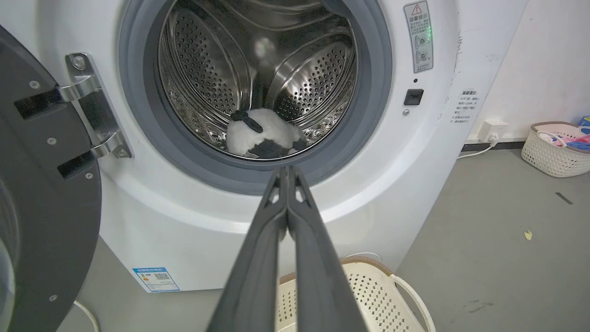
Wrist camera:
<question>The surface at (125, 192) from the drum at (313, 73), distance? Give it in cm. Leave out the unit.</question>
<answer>55.7</answer>
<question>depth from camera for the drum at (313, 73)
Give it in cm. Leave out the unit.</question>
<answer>67.3</answer>
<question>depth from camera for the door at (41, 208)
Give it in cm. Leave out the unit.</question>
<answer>23.0</answer>
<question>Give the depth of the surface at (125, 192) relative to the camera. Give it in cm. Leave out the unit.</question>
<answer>34.1</answer>
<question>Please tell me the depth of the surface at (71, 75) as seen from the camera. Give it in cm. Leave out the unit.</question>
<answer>25.2</answer>
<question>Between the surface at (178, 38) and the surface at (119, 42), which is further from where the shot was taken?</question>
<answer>surface at (178, 38)</answer>
